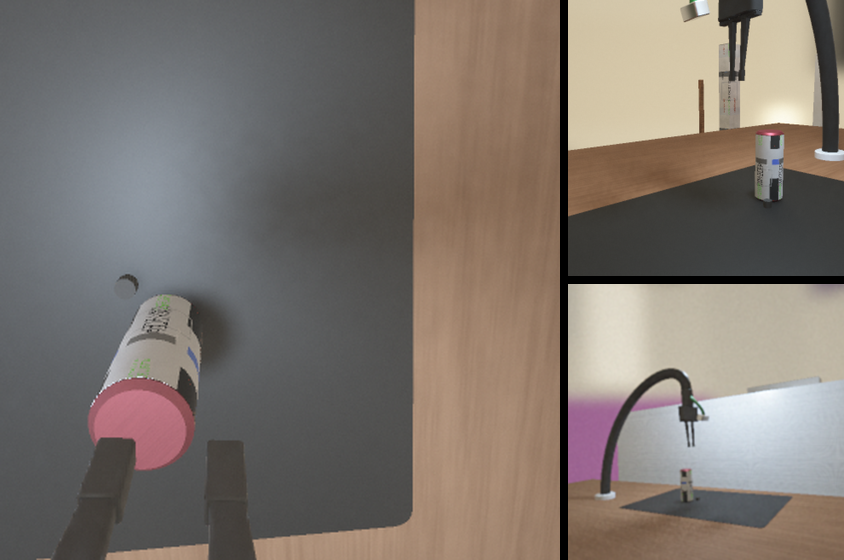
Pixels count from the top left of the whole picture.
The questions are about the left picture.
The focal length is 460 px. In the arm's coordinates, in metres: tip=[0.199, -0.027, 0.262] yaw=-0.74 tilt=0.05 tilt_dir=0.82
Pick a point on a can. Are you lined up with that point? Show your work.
Can: pixel (154, 382)
Where the gripper would land: (202, 248)
Error right in the picture ≈ -0.018 m
Error up in the picture ≈ -0.035 m
Picture right, in the arm's axes = (cos(yaw), sin(yaw)) = (cos(-0.74), sin(-0.74)) = (0.738, -0.674)
Picture up, in the arm's axes = (-sin(yaw), cos(yaw)) = (0.674, 0.738)
Move = error right × picture right + error up × picture up = -0.018 × (0.738, -0.674) + (-0.035) × (0.674, 0.738) = (-0.037, -0.014) m
Goal = tip + move = (0.199, -0.027) + (-0.037, -0.014) = (0.162, -0.041) m
Length of the move = √((-0.037)² + (-0.014)²) = 0.040 m
Lined up (within 0.02 m)? 0.040 ≥ 0.02, so no
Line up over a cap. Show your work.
Cap: pixel (125, 286)
Where the gripper would land: (202, 248)
Error right in the picture ≈ -0.054 m
Error up in the picture ≈ -0.026 m
Picture right, in the arm's axes = (cos(yaw), sin(yaw)) = (cos(-0.74), sin(-0.74)) = (0.738, -0.674)
Picture up, in the arm's axes = (-sin(yaw), cos(yaw)) = (0.674, 0.738)
Move = error right × picture right + error up × picture up = -0.054 × (0.738, -0.674) + (-0.026) × (0.674, 0.738) = (-0.057, 0.017) m
Goal = tip + move = (0.199, -0.027) + (-0.057, 0.017) = (0.142, -0.010) m
Length of the move = √((-0.057)² + 0.017²) = 0.059 m
Lined up before moving (within 0.02 m)? 0.059 ≥ 0.02, so no
